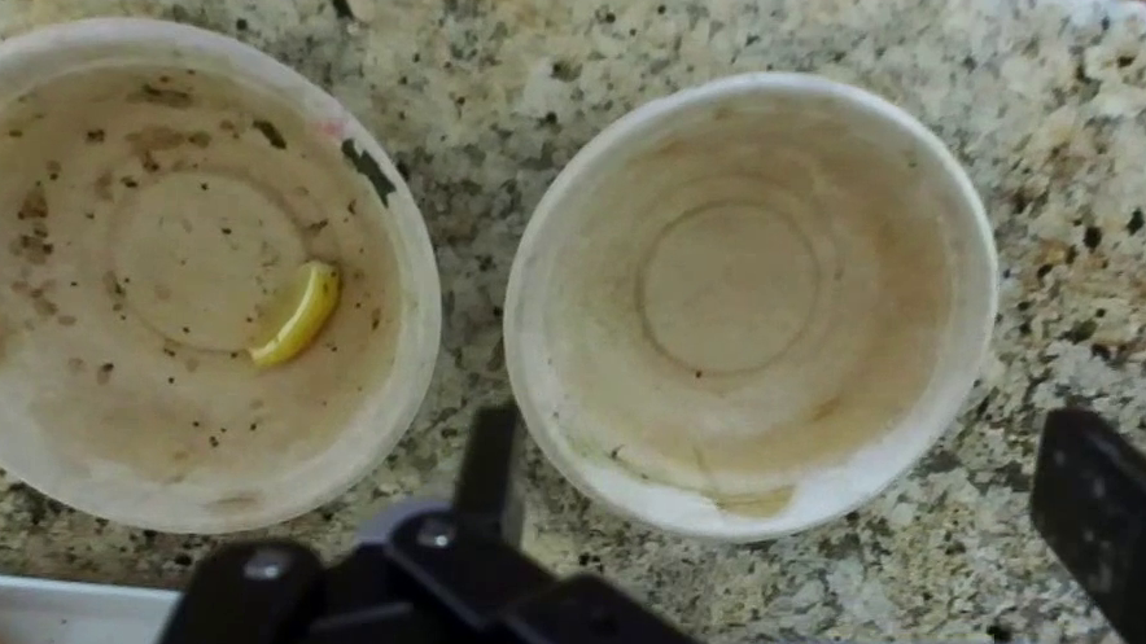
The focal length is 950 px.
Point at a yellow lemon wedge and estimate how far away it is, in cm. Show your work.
Position in the image: (301, 319)
Edges: (268, 367), (334, 266)
Apparent size = √((334 - 268)² + (367 - 266)²) = 121 px
Physical size ≈ 5.4 cm
Distance = focal length × physical size / apparent size = 950 × 5.4 / 121 = 42.4 cm
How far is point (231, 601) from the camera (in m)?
0.101
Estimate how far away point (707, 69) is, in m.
0.414
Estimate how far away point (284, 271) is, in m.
0.423
